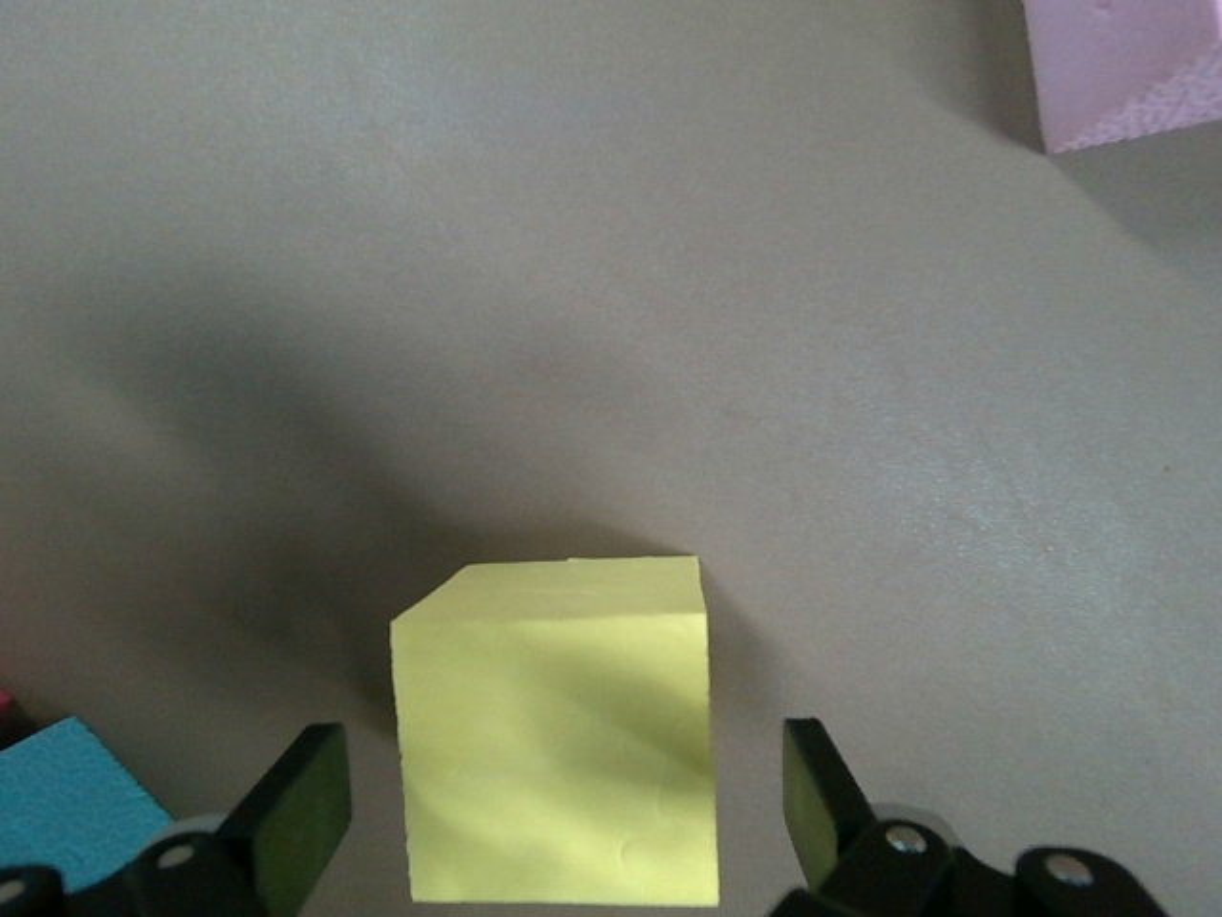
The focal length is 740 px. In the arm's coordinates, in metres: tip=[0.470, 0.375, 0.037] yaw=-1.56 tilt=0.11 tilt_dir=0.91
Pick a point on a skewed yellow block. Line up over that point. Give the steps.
Skewed yellow block: at (558, 732)
Going straight down, the gripper lands at: (566, 730)
Gap right in the picture ≈ 0.001 m
Gap up in the picture ≈ 0.006 m
Picture right, in the arm's axes = (cos(yaw), sin(yaw)) = (cos(-1.56), sin(-1.56)) = (0.011, -1.000)
Picture up, in the arm's axes = (-sin(yaw), cos(yaw)) = (1.000, 0.011)
Move = gap right × picture right + gap up × picture up = 0.001 × (0.011, -1.000) + 0.006 × (1.000, 0.011) = (0.006, -0.001) m
Goal = tip + move = (0.470, 0.375) + (0.006, -0.001) = (0.476, 0.374) m
Distance to move = √(0.006² + (-0.001)²) = 0.006 m
Already lined up (within 0.02 m)? 0.006 < 0.02, so yes
